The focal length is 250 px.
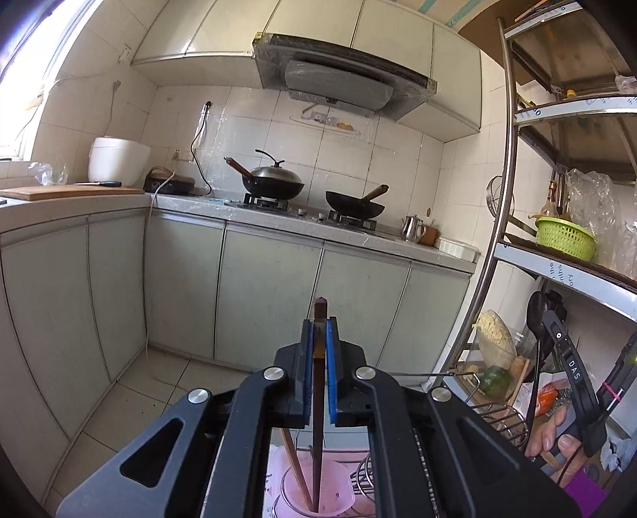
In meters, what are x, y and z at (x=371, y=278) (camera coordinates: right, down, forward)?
(0.217, 0.066, 1.020)

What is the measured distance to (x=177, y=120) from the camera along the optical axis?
1.222 meters

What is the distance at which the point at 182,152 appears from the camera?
4.210ft

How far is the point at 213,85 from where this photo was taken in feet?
3.918

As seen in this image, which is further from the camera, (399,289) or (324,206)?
(324,206)

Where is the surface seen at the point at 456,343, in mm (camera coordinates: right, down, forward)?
(399, 235, 607)

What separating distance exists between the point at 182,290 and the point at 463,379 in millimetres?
1094

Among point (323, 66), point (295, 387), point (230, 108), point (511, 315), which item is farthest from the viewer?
point (230, 108)

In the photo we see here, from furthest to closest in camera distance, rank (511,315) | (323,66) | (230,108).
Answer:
(230,108) > (323,66) > (511,315)

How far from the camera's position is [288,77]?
108.9 cm

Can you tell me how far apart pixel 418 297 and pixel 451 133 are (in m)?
1.082

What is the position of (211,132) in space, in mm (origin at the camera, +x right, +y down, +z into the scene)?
(-682, -823, 1282)

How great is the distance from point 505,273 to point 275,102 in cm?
157.9

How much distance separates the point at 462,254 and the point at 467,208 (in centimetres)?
34.1

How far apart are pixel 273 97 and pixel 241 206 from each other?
867mm

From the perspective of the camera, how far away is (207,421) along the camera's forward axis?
0.187 feet

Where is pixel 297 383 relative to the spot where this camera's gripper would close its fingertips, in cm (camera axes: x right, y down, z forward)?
(-0.7, 0.7, -5.4)

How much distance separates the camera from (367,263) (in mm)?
1002

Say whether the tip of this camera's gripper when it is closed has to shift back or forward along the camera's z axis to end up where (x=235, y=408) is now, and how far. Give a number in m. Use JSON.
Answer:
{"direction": "back", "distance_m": 0.071}

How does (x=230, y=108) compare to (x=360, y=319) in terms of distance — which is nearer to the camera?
(x=360, y=319)

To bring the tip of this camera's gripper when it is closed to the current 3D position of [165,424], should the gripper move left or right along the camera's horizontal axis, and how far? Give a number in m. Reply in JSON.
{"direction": "left", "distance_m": 0.045}

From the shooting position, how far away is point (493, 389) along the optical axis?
45.3cm

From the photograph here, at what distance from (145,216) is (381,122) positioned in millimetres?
1452

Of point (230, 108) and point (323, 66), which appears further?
point (230, 108)

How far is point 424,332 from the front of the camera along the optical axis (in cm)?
112.5

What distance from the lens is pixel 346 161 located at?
56.31 inches

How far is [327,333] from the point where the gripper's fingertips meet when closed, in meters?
0.022
